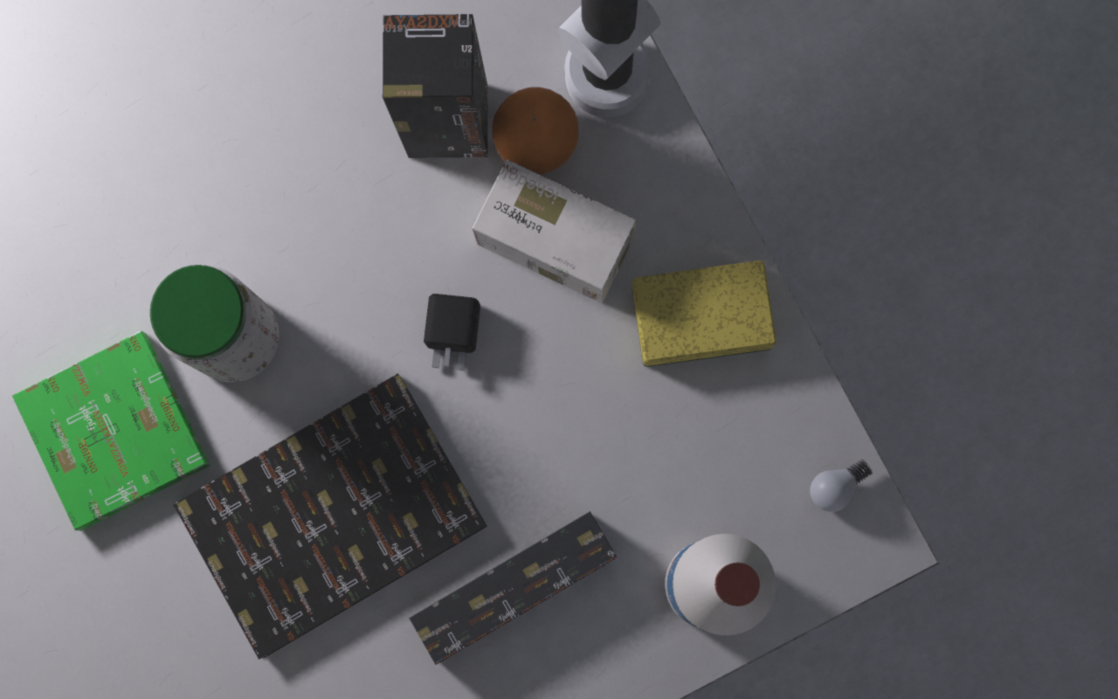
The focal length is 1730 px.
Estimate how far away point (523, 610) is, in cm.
145.0
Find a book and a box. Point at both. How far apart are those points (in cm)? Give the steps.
Book: pixel (329, 515), depth ≈ 148.4 cm
Box: pixel (554, 231), depth ≈ 145.8 cm
Offset across the image ≈ 31.0 cm
Depth offset = 148.4 - 145.8 = 2.6 cm
Distance = sqrt(offset across the image^2 + depth offset^2) = sqrt(31.0^2 + 2.6^2) = 31.1 cm
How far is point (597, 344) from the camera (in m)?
1.518
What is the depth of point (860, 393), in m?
2.162
